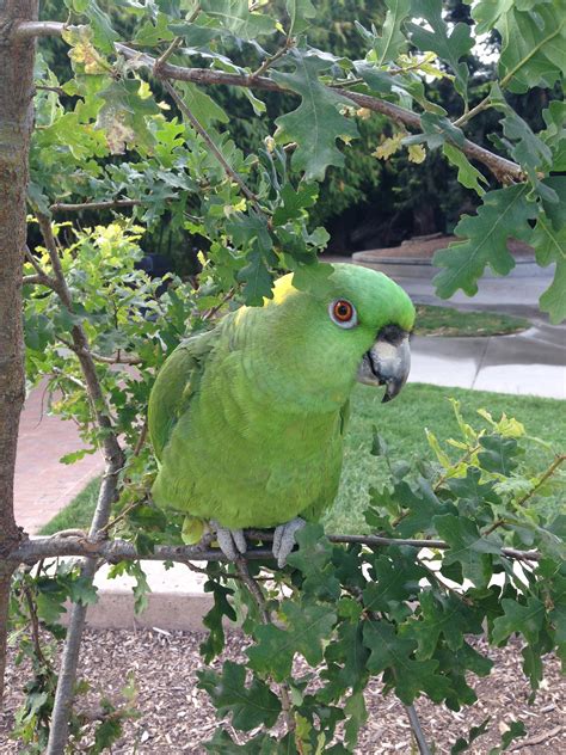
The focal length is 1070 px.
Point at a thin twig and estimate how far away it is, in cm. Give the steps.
Location: (266, 84)
Edges: (18, 26), (520, 165)
Span in pixels = sqrt((520 - 18)^2 + (165 - 26)^2) = 521 px
True span: about 39.0 cm
Distance from the camera = focal length * true span / span in pixels = 1070 * 39.0 / 521 = 80.1 cm
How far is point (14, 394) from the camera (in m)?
0.990
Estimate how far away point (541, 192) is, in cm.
75.4
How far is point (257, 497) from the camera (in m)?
1.174
